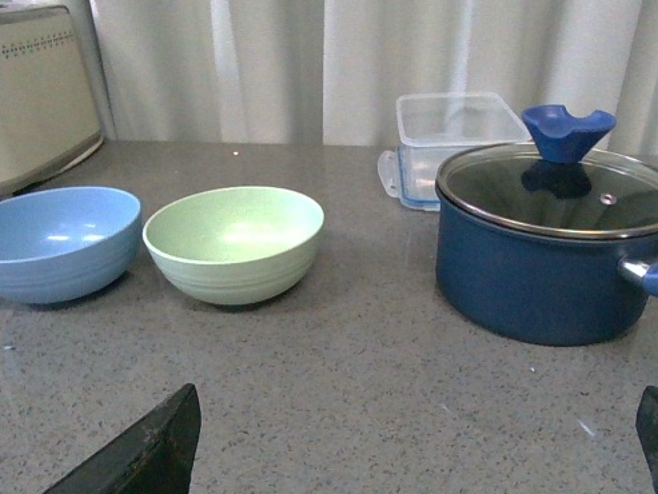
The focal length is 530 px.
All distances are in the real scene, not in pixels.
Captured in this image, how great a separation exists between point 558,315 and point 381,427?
0.138m

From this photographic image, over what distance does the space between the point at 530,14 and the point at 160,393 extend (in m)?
0.612

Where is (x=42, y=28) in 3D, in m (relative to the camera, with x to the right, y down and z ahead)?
(-0.332, -0.252, 0.652)

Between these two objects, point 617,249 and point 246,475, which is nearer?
point 246,475

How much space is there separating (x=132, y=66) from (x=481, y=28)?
1.519 ft

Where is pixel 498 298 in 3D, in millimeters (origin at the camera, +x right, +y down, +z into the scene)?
(112, 34, 345)

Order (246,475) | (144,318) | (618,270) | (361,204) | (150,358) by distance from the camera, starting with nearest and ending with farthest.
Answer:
(246,475)
(618,270)
(150,358)
(144,318)
(361,204)

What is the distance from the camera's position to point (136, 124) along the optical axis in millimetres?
801

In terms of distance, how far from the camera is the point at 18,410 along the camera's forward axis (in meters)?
0.319

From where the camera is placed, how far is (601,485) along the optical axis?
0.813 feet

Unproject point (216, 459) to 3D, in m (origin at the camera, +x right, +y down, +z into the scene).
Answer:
(-0.059, 0.112, 0.277)

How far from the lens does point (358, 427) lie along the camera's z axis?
0.291 m

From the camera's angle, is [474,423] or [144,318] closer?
[474,423]

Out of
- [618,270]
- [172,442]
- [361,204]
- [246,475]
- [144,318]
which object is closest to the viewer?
[172,442]

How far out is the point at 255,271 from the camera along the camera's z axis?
1.181 feet

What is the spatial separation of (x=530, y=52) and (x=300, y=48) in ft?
0.989

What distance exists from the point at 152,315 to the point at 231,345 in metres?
0.075

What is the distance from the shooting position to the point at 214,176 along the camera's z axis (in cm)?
66.6

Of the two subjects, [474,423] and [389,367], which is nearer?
[474,423]

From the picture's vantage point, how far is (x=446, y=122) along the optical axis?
0.731 meters

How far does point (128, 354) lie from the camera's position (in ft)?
1.181

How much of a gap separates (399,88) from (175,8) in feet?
1.031

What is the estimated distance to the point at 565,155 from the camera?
1.141ft
